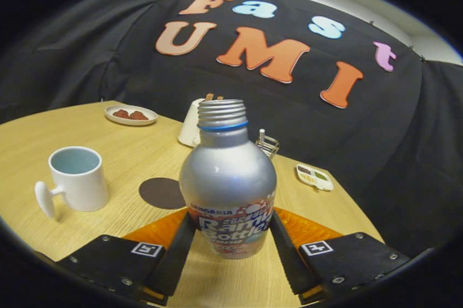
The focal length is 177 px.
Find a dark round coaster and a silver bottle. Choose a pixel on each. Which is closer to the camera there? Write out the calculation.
Dark round coaster: pixel (161, 192), depth ≈ 30.3 cm
Silver bottle: pixel (228, 179), depth ≈ 9.5 cm
Compare the depths: 9.5 < 30.3
Closer to the camera: silver bottle
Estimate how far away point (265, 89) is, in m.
0.768
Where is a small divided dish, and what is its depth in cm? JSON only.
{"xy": [314, 177], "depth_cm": 67.1}
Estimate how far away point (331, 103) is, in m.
0.731
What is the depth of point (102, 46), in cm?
66.1
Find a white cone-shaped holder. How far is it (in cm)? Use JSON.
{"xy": [190, 130], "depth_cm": 54.4}
